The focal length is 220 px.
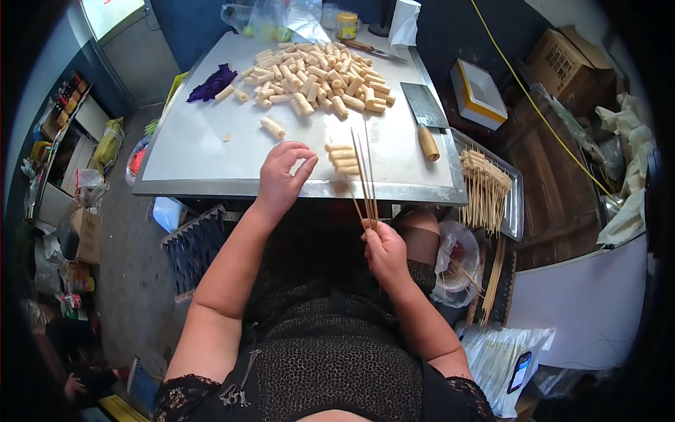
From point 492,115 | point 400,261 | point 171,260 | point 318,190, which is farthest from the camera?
point 492,115

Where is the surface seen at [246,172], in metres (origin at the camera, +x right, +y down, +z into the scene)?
(-0.189, -0.067, 0.434)

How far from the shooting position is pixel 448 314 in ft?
2.644

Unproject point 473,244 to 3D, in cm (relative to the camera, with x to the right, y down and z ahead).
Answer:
(52.2, 15.2, 68.3)

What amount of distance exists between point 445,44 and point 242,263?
3.951ft

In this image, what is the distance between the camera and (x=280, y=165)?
31.7cm

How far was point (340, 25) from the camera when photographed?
0.562m

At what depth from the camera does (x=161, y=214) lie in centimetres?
62.3

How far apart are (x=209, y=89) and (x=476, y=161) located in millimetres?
863

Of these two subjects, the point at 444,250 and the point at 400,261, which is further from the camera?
the point at 444,250

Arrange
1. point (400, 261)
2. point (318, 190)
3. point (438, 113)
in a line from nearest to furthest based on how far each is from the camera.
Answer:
point (400, 261)
point (318, 190)
point (438, 113)

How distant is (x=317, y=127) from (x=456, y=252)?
0.668 m

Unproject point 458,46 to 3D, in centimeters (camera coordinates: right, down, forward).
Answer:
(62.8, -79.5, 73.9)

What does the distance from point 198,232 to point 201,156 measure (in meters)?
0.302

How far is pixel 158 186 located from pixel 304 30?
2.225 ft

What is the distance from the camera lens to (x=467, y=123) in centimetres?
81.0

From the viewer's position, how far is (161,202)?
634 millimetres

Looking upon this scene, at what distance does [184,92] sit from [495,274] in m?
1.303

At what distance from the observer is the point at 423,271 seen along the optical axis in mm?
431

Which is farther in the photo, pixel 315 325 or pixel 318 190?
pixel 318 190

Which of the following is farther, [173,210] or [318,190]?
[173,210]

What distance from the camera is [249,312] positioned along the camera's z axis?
0.400 meters

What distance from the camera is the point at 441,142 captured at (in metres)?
0.481
